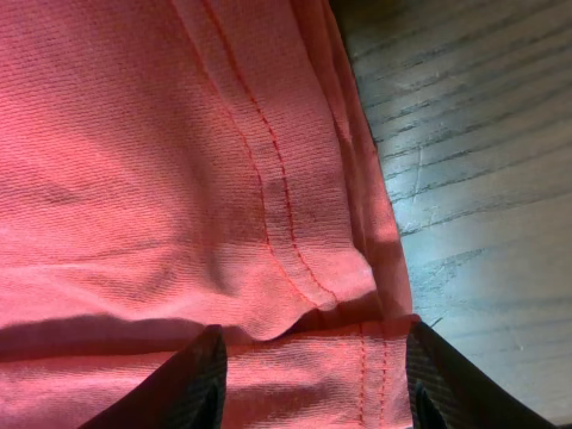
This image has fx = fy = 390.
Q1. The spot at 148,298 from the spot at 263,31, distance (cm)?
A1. 8.1 centimetres

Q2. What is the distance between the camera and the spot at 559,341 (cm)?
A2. 16.0 centimetres

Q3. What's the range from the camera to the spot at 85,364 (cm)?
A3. 13.4 centimetres

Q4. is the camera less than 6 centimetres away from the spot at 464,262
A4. no

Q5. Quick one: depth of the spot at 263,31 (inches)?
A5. 2.7 inches

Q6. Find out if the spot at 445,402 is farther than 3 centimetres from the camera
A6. yes

